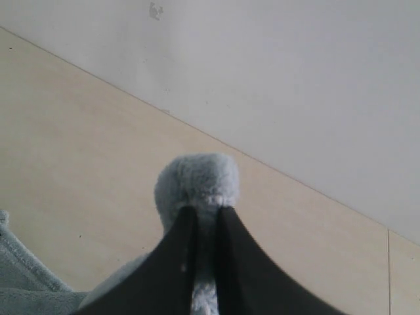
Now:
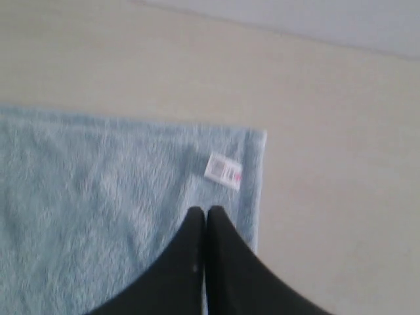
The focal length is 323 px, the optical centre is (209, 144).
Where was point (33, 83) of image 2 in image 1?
[90, 150]
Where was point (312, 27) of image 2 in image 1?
[262, 161]
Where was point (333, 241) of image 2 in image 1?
hidden
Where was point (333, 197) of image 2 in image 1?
hidden
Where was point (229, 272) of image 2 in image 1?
on the gripper
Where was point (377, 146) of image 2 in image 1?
[287, 238]
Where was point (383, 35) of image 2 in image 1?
[300, 176]
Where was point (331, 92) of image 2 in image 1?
[267, 201]
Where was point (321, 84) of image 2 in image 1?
[262, 195]
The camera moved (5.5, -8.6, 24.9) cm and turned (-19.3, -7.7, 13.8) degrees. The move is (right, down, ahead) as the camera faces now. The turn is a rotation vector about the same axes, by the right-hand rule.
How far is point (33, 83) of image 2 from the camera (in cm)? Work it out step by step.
Match in image 1: (90, 150)
Lens distortion: small
With the camera's turn undone = (90, 150) rotated by (19.3, 7.7, -13.8) degrees = (125, 64)
Disparity in x = 125 - 33 = 92 px
Pixels from centre = 125 - 209 = -84 px
Depth = (focal length × move right - pixels from centre × move ahead) / disparity = (323 × 5.5 - (-84) × 24.9) / 92 = (1776.5 - (-2091.6)) / 92 = 3868.1 / 92 = 42.0 cm
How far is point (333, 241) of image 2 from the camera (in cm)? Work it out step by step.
Match in image 1: hidden, so can't triangulate
Estimated depth ≈ 35.2 cm
